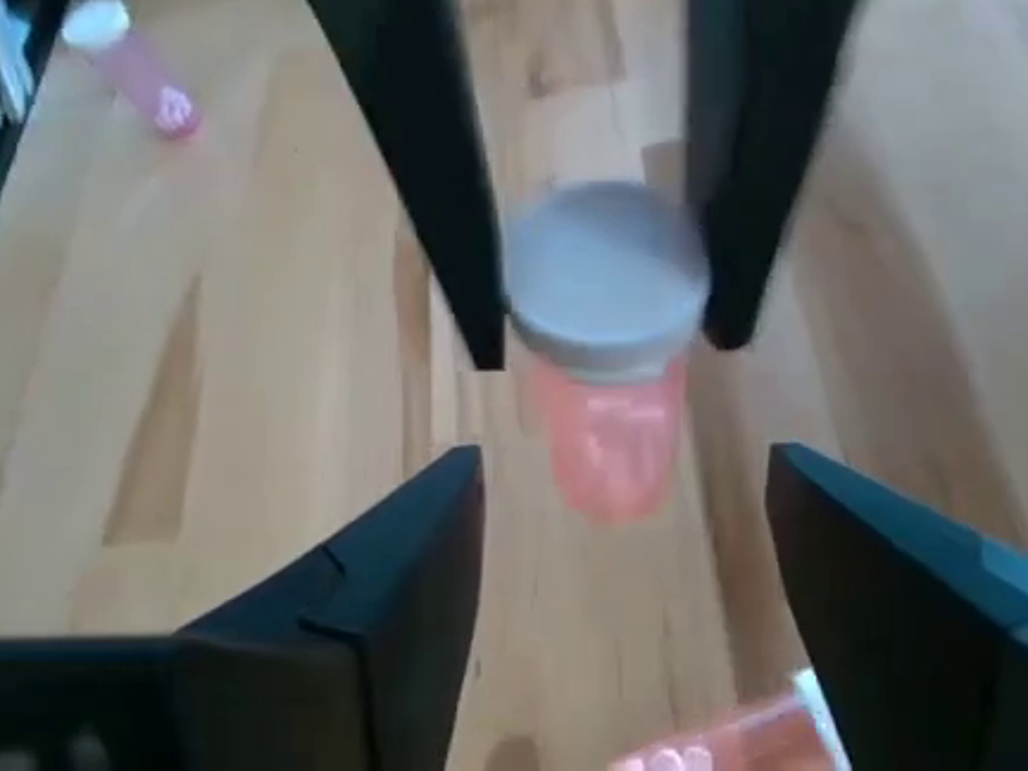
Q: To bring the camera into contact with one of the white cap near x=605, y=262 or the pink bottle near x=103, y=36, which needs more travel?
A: The pink bottle.
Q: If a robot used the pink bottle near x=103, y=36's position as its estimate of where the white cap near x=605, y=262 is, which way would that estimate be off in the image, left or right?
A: Left.
